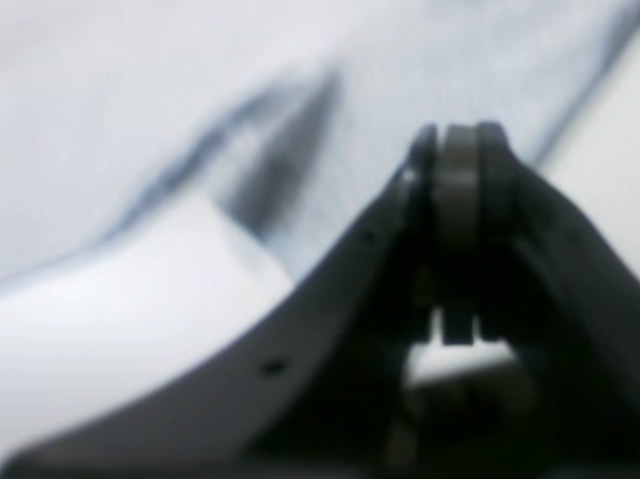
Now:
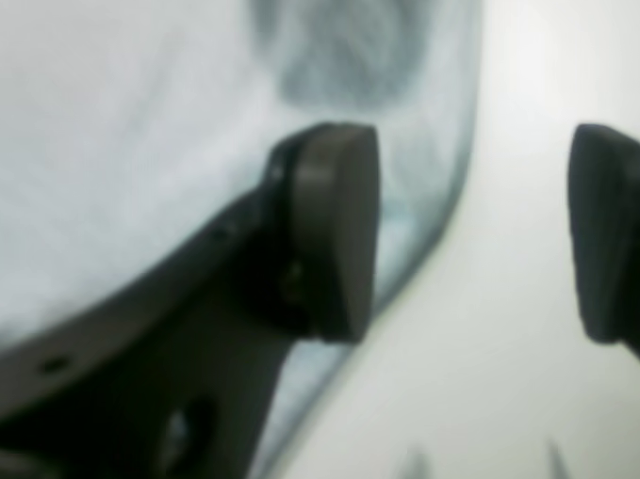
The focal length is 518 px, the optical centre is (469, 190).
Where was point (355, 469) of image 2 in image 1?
[627, 136]
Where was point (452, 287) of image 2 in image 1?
out of view
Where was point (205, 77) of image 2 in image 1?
out of view
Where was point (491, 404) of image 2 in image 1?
out of view
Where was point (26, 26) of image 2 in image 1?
out of view
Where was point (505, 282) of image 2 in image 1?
out of view
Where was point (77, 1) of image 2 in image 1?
out of view
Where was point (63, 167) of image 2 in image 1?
out of view
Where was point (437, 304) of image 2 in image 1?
out of view
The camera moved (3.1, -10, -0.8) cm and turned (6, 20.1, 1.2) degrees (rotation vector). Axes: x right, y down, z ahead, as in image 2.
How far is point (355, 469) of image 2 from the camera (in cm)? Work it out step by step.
Match in image 1: (627, 136)
Lens distortion: small
With the camera's turn undone = (627, 136) rotated by (-6, -20.1, -1.2) degrees = (440, 191)
Disparity in y = 191 - 469 = -278 px
Pixels from centre = 191 - 190 = 1 px
Depth = (focal length * move down - pixels from centre * move ahead) / disparity = (518 * (-10) - 1 * (-0.8)) / (-278) = (-5180 - (-0.8)) / (-278) = -5179.2 / (-278) = 18.6 cm
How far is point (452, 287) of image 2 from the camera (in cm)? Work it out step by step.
Match in image 1: out of view, so can't triangulate
Depth: about 20.2 cm
